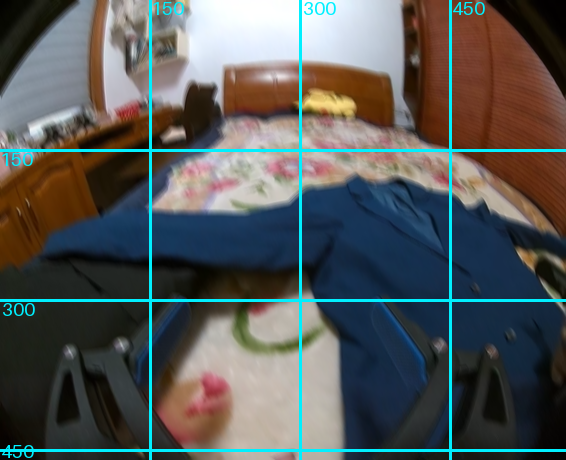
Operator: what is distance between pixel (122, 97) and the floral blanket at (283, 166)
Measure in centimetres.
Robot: 173.1
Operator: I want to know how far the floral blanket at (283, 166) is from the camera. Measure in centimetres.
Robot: 62.1
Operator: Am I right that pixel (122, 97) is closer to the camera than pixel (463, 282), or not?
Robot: No
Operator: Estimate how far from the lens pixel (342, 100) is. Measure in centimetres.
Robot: 135.7
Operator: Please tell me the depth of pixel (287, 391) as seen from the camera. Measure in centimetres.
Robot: 15.3
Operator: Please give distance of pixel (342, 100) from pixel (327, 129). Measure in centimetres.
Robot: 40.3
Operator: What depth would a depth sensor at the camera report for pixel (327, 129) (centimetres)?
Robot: 123.4
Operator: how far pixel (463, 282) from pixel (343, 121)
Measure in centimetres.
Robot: 141.6
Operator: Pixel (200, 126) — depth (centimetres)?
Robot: 111.3
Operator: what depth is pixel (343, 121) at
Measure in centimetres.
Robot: 133.6
